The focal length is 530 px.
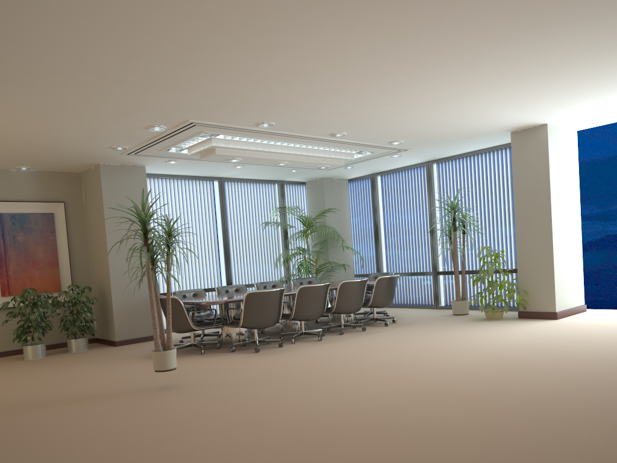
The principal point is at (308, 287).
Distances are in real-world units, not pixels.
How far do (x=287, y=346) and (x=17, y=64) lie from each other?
4.66 m

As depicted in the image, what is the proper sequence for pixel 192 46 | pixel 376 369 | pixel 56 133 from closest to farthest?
pixel 192 46
pixel 376 369
pixel 56 133

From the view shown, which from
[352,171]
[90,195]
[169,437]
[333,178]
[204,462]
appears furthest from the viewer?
[333,178]

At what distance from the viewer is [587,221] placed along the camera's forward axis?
1227 inches

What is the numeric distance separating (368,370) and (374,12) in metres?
3.39

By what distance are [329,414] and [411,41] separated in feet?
10.6

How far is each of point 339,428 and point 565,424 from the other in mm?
1529

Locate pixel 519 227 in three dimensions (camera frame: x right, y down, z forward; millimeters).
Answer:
(3435, -986, 8667)

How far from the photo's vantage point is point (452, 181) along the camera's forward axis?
1066cm

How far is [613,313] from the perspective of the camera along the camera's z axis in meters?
8.62

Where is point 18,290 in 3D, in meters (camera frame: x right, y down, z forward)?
(-4.77, 0.04, 8.73)

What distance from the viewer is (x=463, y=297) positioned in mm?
9830

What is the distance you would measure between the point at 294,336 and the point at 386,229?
5.02 m

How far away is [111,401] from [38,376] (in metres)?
2.17

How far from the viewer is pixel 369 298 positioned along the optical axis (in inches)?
390

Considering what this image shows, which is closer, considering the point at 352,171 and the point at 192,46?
the point at 192,46

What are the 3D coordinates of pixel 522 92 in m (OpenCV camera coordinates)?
(2.58, -2.35, 6.40)

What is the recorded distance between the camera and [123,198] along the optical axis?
8.99 metres

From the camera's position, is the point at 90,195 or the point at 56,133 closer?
the point at 56,133

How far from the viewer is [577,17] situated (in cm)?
435

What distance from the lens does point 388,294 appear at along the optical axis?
355 inches

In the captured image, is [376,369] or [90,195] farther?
[90,195]

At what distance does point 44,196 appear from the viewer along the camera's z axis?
29.6 feet
